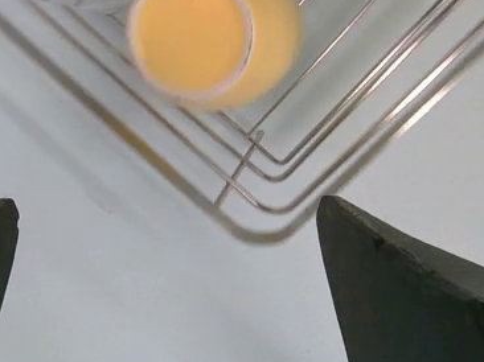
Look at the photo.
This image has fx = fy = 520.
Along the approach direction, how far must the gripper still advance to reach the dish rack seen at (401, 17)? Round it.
Approximately 7 in.
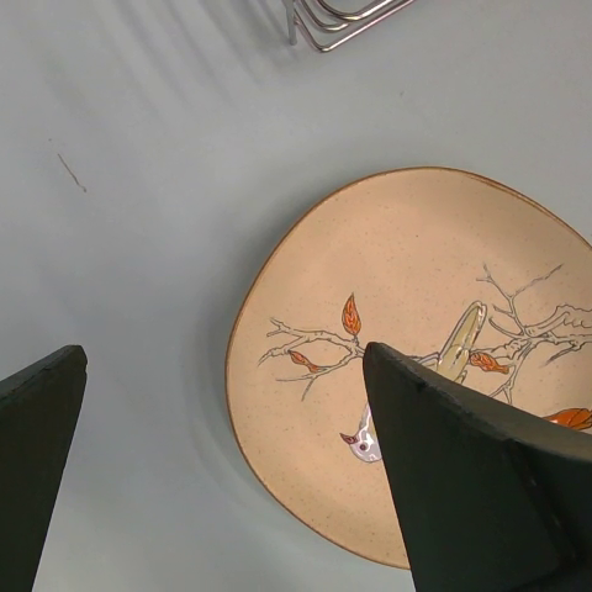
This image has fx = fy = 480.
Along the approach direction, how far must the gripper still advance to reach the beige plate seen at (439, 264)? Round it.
Approximately 4 in.
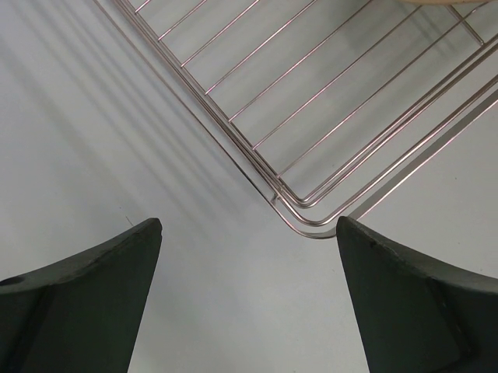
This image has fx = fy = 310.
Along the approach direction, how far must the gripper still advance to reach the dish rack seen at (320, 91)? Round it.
Approximately 6 in.
